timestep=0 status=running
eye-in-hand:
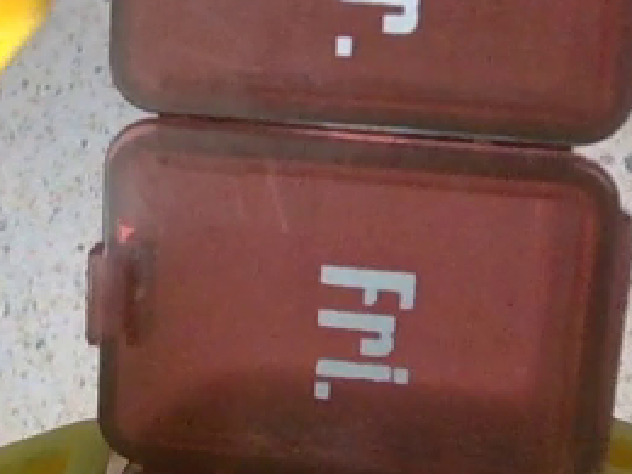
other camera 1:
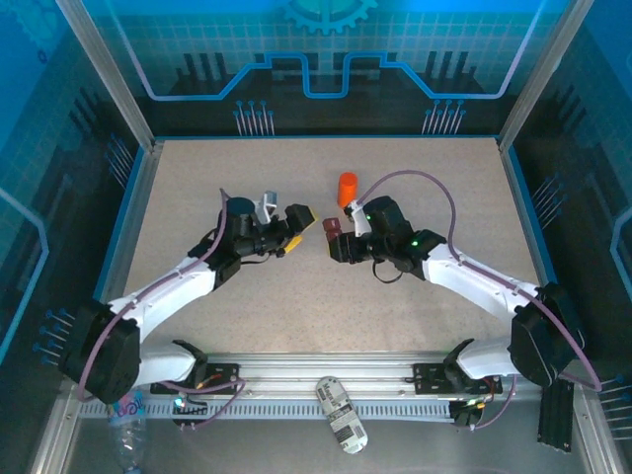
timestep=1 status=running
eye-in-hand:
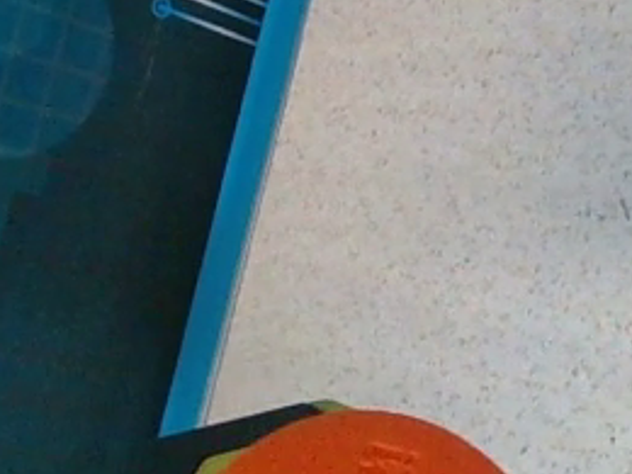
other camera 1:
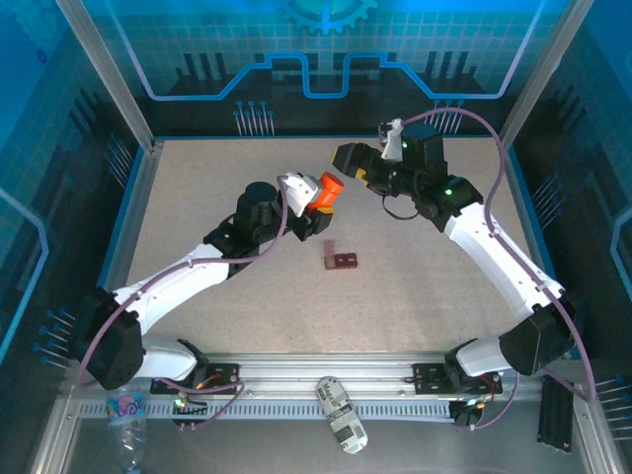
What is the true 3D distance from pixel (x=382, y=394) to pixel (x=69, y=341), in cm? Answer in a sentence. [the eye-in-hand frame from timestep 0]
The Euclidean distance from pixel (x=382, y=394) to pixel (x=69, y=341) measures 26.1 centimeters.

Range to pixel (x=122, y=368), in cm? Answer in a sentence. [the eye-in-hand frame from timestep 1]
The z-distance from the camera to pixel (x=122, y=368) is 79.8 centimeters.

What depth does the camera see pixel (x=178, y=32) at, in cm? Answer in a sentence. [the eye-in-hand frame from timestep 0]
The camera's distance to pixel (x=178, y=32) comes out to 6.9 centimeters.

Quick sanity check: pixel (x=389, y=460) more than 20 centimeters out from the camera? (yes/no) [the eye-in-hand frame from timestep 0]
No

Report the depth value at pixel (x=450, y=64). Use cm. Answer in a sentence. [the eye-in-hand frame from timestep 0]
The z-distance from the camera to pixel (x=450, y=64) is 6.6 centimeters.

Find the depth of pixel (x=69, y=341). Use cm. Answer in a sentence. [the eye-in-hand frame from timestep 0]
Pixel (x=69, y=341) lies at roughly 31.8 centimeters from the camera.

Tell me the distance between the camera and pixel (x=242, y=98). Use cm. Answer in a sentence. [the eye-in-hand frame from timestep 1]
Looking through the camera, pixel (x=242, y=98) is about 83.5 centimeters away.

